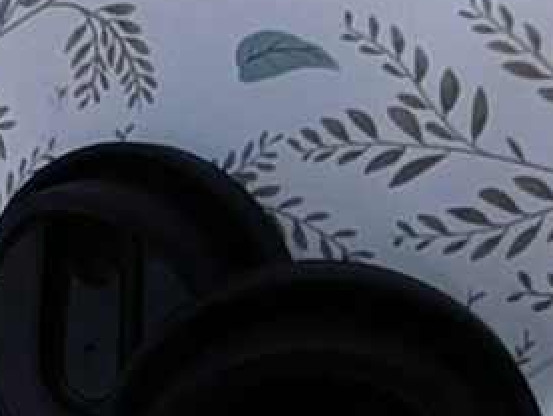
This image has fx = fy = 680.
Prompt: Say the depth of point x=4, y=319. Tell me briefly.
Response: In this image, the depth of point x=4, y=319 is roughly 14.8 centimetres.

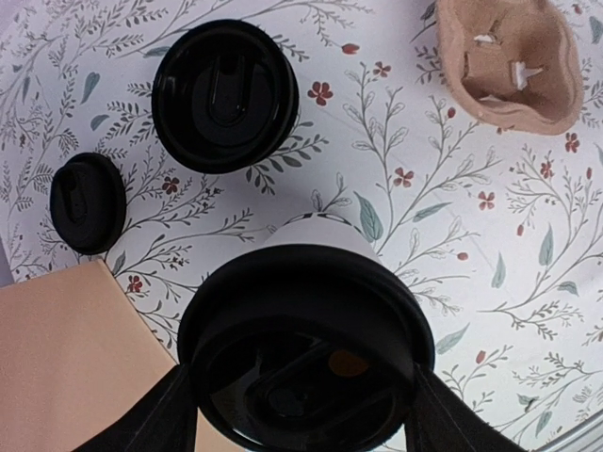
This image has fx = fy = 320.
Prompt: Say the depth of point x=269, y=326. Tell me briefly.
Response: In this image, the depth of point x=269, y=326 is roughly 7.9 centimetres.

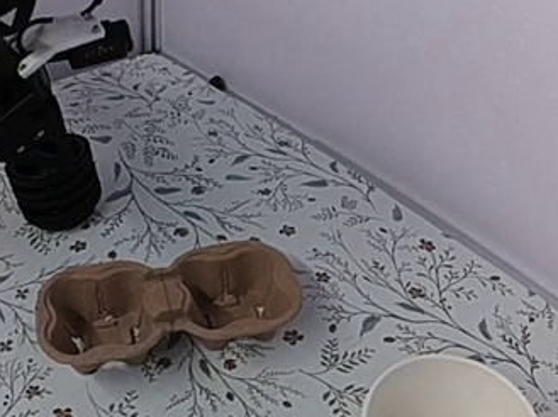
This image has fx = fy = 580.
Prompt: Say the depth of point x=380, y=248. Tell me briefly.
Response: In this image, the depth of point x=380, y=248 is roughly 58.0 centimetres.

